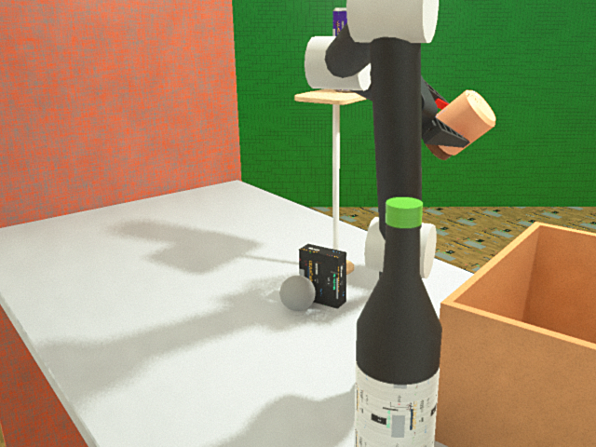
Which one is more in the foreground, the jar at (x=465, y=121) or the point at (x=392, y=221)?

The point at (x=392, y=221), it seems.

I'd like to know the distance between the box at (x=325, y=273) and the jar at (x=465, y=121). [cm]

Around 31.6 centimetres, point to point.

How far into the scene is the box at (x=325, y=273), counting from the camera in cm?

It's roughly 93.4 centimetres from the lens.

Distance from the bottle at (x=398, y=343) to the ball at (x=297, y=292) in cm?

They're about 42.8 centimetres apart.

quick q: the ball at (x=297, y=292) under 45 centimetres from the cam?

No.

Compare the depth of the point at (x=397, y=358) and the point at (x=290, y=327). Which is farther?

The point at (x=290, y=327) is further away.

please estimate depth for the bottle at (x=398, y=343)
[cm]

The depth is 48.8 centimetres.

